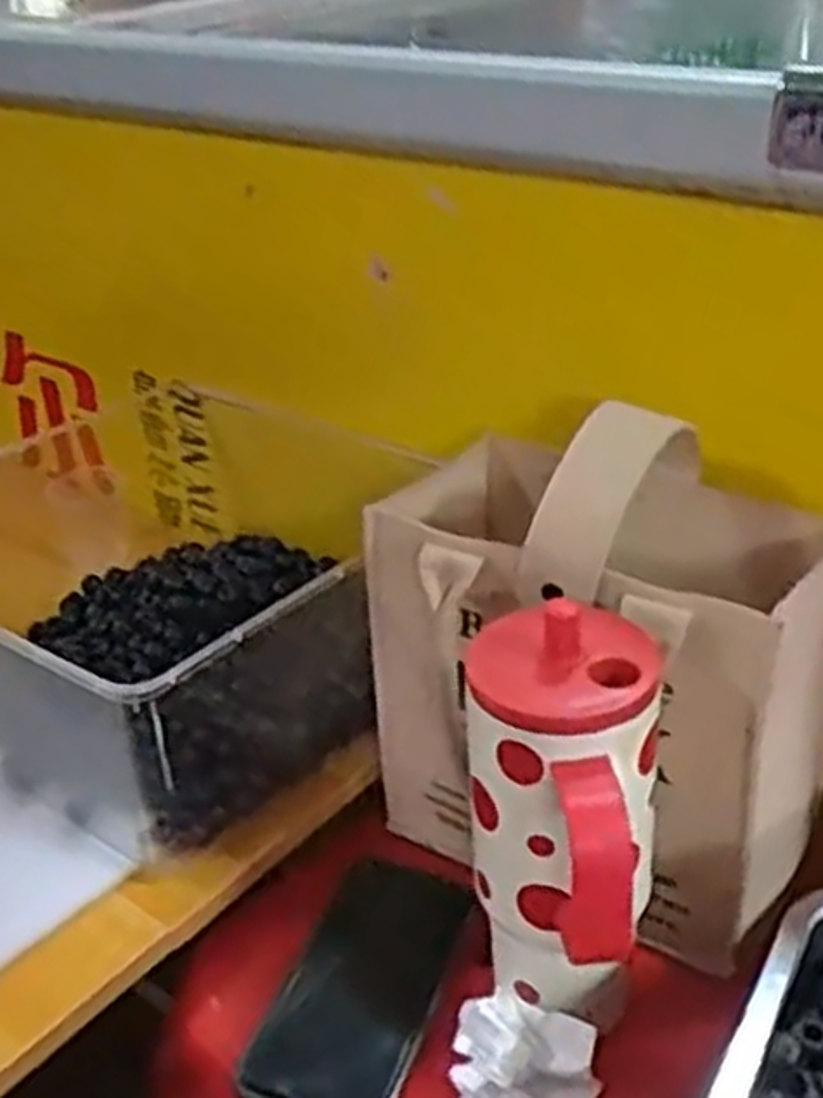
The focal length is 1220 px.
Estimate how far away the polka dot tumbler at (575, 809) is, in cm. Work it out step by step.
Edges: (562, 597), (562, 1011)
Actual size ~ 18.6 cm
Apparent size = 1011 - 597 = 414 px
Depth = focal length * actual size / apparent size = 1220 * 18.6 / 414 = 54.8 cm
